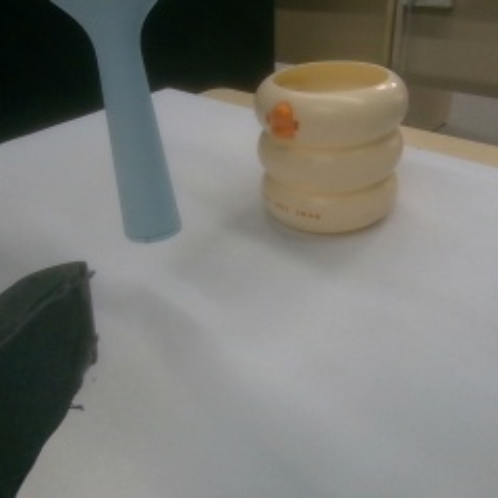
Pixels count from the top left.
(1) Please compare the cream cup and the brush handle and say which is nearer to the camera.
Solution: brush handle
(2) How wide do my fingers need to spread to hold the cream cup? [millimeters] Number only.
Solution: 97
